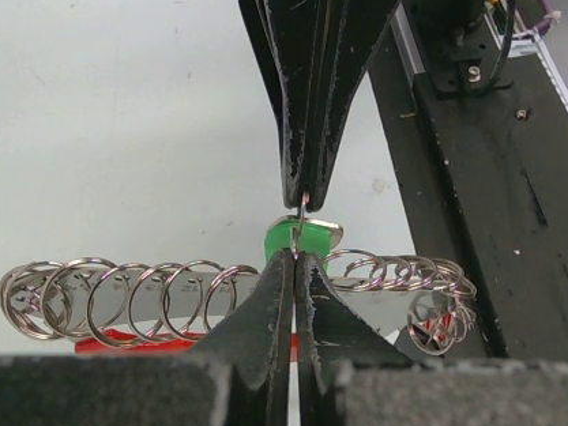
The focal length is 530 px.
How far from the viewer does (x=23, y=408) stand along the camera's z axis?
0.108 ft

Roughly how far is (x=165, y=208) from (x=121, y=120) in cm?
10.3

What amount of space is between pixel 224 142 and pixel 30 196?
0.161 m

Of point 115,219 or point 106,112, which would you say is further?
point 106,112

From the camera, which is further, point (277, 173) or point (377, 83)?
point (377, 83)

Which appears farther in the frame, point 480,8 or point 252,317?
point 480,8

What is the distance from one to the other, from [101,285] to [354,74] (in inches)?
3.64

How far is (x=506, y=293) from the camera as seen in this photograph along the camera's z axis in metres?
0.368

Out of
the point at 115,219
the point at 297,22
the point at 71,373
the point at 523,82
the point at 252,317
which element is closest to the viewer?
the point at 71,373

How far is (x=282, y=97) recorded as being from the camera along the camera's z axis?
0.151m

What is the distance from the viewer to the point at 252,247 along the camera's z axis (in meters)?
0.399

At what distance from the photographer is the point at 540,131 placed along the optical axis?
1.415ft

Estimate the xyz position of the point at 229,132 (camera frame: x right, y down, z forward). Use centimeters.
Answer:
(-4.6, -6.9, 45.3)

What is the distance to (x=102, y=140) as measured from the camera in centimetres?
45.5

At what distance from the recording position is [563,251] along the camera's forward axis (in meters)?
0.380

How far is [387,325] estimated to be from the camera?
184 millimetres

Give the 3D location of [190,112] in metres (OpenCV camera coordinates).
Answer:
(-0.082, -0.088, 0.466)

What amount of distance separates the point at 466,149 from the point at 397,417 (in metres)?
0.426

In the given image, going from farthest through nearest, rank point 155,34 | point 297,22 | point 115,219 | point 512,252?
point 155,34 > point 115,219 > point 512,252 > point 297,22

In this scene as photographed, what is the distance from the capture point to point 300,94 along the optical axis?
0.469 ft

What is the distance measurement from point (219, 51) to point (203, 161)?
0.417ft

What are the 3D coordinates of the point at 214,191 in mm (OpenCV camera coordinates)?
(-55, -18, 425)

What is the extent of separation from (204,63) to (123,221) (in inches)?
6.82
